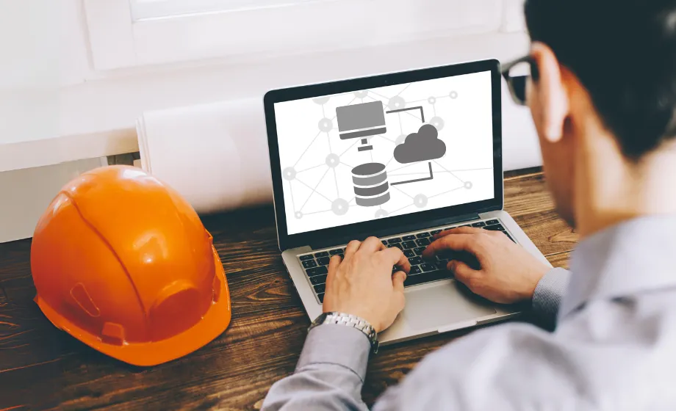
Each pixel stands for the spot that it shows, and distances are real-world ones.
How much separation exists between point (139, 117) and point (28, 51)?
30 centimetres

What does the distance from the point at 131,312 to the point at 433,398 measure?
1.52 feet

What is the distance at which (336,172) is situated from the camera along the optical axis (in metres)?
1.05

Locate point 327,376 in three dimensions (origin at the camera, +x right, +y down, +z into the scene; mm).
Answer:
(-13, 205, 760)

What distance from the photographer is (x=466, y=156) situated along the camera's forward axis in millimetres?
1097

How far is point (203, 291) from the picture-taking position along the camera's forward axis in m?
0.90

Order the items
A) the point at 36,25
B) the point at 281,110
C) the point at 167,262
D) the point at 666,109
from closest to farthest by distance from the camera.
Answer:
the point at 666,109 < the point at 167,262 < the point at 281,110 < the point at 36,25

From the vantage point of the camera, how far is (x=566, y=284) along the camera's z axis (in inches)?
35.2

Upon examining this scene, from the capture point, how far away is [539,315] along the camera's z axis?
91cm

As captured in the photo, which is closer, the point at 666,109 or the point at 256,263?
the point at 666,109

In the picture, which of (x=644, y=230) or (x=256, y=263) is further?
(x=256, y=263)

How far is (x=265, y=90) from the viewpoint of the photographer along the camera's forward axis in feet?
4.22

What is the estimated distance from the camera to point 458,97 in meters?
1.07

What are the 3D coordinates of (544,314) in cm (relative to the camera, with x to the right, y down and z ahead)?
(29, 15, 90)

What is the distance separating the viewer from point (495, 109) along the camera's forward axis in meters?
1.09

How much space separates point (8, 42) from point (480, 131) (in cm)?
89

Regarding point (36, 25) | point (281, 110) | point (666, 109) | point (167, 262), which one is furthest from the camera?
point (36, 25)

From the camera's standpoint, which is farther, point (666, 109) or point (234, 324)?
point (234, 324)

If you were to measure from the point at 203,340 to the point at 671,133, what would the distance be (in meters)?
0.64

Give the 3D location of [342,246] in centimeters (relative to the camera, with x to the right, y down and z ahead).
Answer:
(1, 7, 104)

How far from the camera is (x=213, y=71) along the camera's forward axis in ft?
4.39

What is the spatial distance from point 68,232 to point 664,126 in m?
0.70

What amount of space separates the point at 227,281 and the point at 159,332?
0.17 metres
